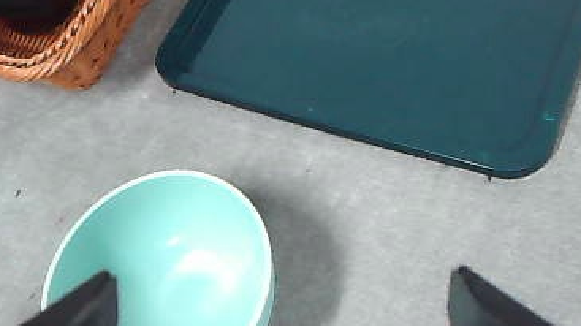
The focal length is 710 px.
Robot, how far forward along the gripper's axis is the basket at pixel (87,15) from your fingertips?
Roughly 13.6 inches ahead of the tips.
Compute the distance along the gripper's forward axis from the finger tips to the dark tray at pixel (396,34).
Roughly 13.3 inches ahead of the tips.
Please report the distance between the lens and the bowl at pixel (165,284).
16.1 inches from the camera.
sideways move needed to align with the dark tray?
Looks like 2.9 inches to the right.
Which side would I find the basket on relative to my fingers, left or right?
Left, that's it.
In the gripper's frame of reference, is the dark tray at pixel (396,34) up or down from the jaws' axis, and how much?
You'd move 1.6 inches down.
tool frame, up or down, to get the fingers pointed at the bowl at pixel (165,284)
It's down in the gripper's frame.
